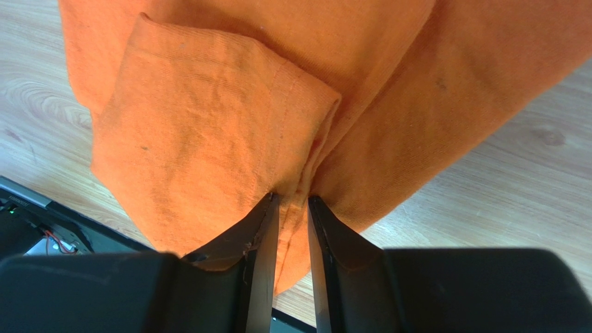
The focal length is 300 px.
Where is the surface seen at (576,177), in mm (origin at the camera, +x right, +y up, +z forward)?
(91, -4, 94)

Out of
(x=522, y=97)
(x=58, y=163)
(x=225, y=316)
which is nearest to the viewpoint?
(x=225, y=316)

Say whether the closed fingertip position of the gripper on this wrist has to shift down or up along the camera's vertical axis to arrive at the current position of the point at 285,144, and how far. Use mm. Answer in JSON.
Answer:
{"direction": "up", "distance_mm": 26}

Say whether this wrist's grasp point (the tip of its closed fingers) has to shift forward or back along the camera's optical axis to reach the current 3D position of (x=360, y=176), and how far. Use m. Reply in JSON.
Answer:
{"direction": "back", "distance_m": 0.027}

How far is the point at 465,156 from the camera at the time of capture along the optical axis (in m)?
0.105

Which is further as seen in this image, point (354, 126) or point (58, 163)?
point (58, 163)

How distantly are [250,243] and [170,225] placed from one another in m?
0.120

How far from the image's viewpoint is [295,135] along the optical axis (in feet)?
0.383

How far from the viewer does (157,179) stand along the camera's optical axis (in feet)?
0.519

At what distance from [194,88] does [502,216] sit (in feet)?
0.429

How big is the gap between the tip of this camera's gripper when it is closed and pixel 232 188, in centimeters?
3.0

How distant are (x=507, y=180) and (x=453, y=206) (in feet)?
0.074

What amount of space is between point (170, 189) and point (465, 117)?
0.466ft

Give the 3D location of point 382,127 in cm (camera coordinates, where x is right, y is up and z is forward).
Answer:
(3.2, 1.4, 10.7)

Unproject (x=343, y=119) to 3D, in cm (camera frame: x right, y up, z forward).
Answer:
(1.9, 1.7, 11.0)

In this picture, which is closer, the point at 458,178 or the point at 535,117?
the point at 535,117

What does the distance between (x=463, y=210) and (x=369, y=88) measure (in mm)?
66

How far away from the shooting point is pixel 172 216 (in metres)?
0.179

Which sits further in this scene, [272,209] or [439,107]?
[272,209]

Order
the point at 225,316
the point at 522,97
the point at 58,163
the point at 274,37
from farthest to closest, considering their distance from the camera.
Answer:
the point at 58,163 > the point at 274,37 > the point at 522,97 > the point at 225,316

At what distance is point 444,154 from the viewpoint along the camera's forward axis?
101 millimetres

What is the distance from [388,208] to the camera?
12.7 centimetres

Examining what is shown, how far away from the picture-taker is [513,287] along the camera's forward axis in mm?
31

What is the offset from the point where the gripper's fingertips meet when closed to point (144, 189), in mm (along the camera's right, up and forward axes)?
(-82, 4, 17)

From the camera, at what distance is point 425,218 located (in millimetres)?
133

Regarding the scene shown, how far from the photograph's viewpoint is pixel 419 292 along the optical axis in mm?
31
